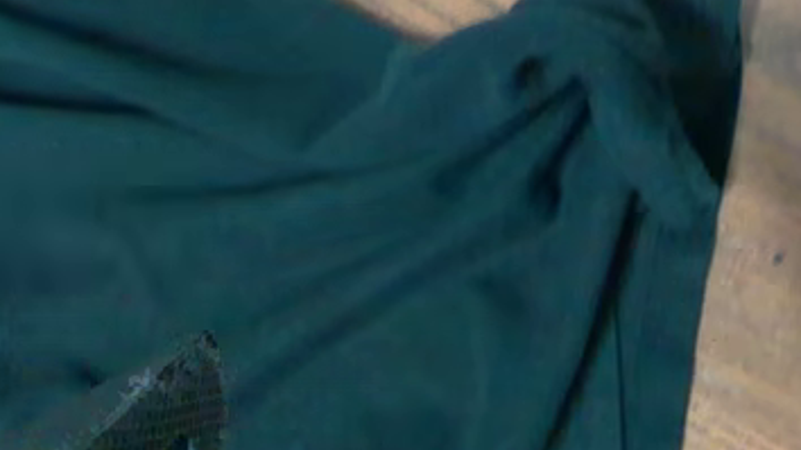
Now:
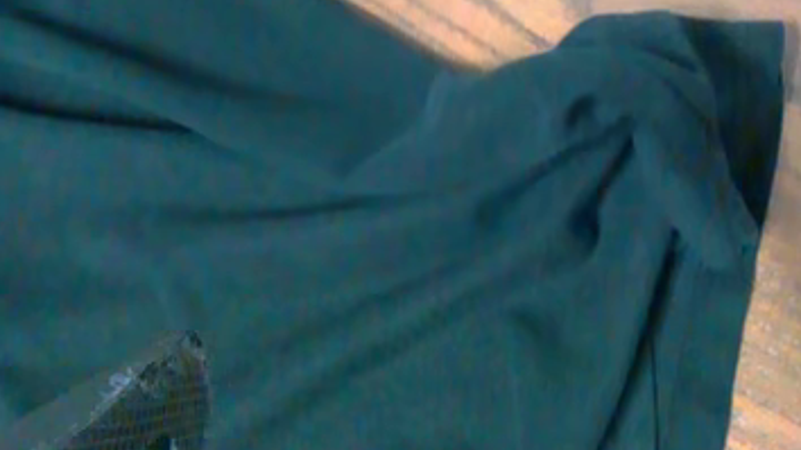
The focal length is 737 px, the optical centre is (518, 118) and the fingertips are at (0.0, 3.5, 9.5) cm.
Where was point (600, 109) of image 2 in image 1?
[549, 71]
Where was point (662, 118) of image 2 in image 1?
[612, 77]
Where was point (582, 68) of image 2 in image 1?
[530, 31]
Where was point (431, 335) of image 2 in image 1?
[394, 305]
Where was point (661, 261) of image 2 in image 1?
[622, 221]
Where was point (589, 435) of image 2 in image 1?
[553, 395]
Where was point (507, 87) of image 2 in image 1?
[459, 53]
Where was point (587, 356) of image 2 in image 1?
[550, 318]
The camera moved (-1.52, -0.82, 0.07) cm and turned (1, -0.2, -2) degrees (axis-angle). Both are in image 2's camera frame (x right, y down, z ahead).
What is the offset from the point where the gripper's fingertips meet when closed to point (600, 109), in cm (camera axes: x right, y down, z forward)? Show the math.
Match in image 1: (549, 71)
Lens distortion: small
With the camera's turn undone = (549, 71) rotated by (-1, 0.2, 2) degrees = (553, 85)
Disparity in x = 553 − 600 = -47 px
Pixels from centre = 553 − 518 = 35 px
Depth = (focal length × move right − pixels from centre × move ahead) ÷ disparity = (737 × (-1.52) − 35 × 0.07) ÷ (-47) = (-1120.24 − 2.45) ÷ (-47) = -1122.69 ÷ (-47) = 23.9 cm
Right of the camera = (x − centre x) × depth ÷ focal length = (600 − 518) × 23.9 ÷ 737 = 2.7 cm
Down from the camera = (y − centre y) × depth ÷ focal length = (109 − 118) × 23.9 ÷ 737 = -0.3 cm
From the fingertips = (right, down, depth) − fingertips = (2.7, -0.3, 23.9) − (0.0, 3.5, 9.5) = (2.7, -3.8, 14.4) cm
If I closed now, would that point be between the fingertips? no
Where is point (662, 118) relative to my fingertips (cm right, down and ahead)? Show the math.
Match in image 1: (612, 77)
Lens distortion: small
With the camera's turn undone = (612, 77) rotated by (-1, 0.2, 2) degrees = (616, 93)
Disparity in x = 616 − 662 = -46 px
Pixels from centre = 616 − 518 = 98 px
Depth = (focal length × move right − pixels from centre × move ahead) ÷ disparity = (737 × (-1.52) − 98 × 0.07) ÷ (-46) = (-1120.24 − 6.86) ÷ (-46) = -1127.1 ÷ (-46) = 24.5 cm
Right of the camera = (x − centre x) × depth ÷ focal length = (662 − 518) × 24.5 ÷ 737 = 4.8 cm
Down from the camera = (y − centre y) × depth ÷ focal length = (118 − 118) × 24.5 ÷ 737 = 0.0 cm
From the fingertips = (right, down, depth) − fingertips = (4.8, 0.0, 24.5) − (0.0, 3.5, 9.5) = (4.8, -3.5, 15.0) cm
If I closed now, would that point be between the fingertips? no
